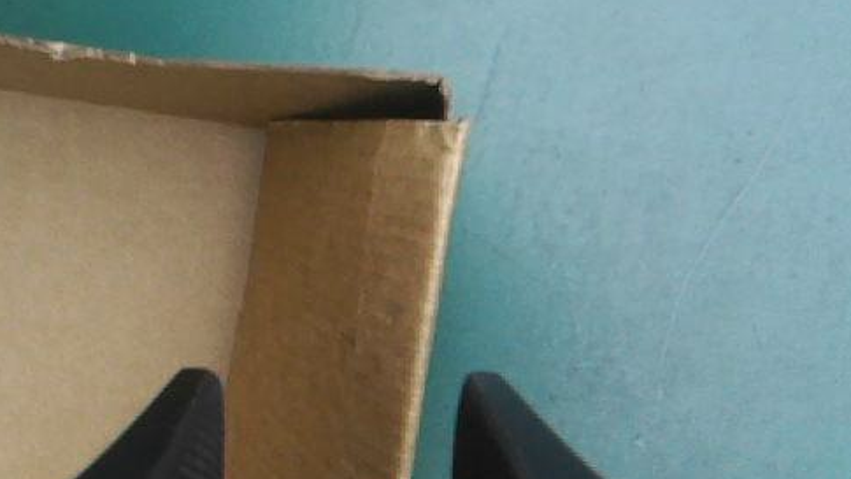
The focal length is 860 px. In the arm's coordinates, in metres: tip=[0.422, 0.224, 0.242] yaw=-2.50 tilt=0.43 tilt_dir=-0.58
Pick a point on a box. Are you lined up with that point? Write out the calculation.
Box: pixel (20, 227)
Going straight down, the gripper lands at: (377, 372)
Error right in the image ≈ -0.126 m
Error up in the image ≈ 0.030 m
Image right, in the arm's axes = (cos(yaw), sin(yaw)) = (cos(-2.50), sin(-2.50)) = (-0.801, -0.598)
Image up, in the arm's axes = (-sin(yaw), cos(yaw)) = (0.598, -0.801)
Move = error right × image right + error up × image up = -0.126 × (-0.801, -0.598) + 0.030 × (0.598, -0.801) = (0.119, 0.051) m
New position = tip + move = (0.422, 0.224) + (0.119, 0.051) = (0.541, 0.275) m
Distance to move = √(0.119² + 0.051²) = 0.129 m
Lined up (within 0.02 m)? 0.129 ≥ 0.02, so no
